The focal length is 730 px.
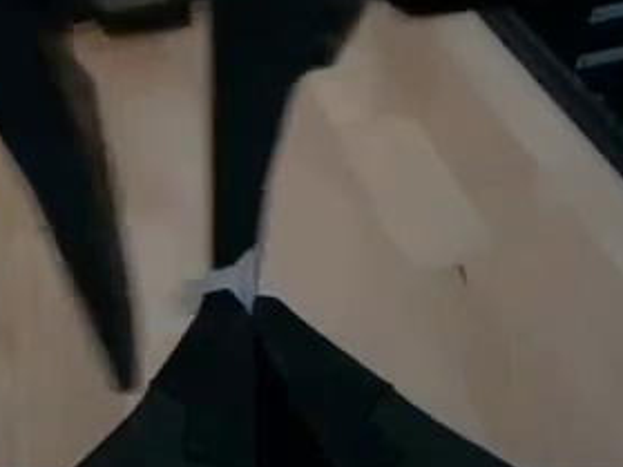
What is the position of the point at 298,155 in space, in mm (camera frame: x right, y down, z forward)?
(-8, -40, 375)

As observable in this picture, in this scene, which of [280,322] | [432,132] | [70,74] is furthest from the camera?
[432,132]

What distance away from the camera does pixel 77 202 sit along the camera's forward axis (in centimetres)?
13.1

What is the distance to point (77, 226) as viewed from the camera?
13.2cm

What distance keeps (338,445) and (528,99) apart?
1.211 ft

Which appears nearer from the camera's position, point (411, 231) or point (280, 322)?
point (280, 322)

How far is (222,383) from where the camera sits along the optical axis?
7.5 centimetres

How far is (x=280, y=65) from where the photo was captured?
13.0 centimetres

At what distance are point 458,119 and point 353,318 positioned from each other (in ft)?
0.46

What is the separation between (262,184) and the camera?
0.14 m

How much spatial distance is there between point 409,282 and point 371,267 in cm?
1.7

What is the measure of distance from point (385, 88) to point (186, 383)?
354mm

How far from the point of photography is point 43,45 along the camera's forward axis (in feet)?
0.40

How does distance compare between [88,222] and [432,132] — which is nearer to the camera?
[88,222]

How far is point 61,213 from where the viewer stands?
13.1 centimetres

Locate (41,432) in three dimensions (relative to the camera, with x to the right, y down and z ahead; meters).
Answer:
(-0.104, 0.077, 0.268)

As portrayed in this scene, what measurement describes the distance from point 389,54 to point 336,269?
0.536ft

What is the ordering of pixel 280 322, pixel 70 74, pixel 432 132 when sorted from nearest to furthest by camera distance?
pixel 280 322 < pixel 70 74 < pixel 432 132

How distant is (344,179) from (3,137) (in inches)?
9.76

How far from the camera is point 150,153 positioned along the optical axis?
0.37 meters

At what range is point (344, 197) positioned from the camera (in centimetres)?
35.5

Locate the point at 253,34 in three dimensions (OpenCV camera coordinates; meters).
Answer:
(-0.010, -0.035, 0.127)
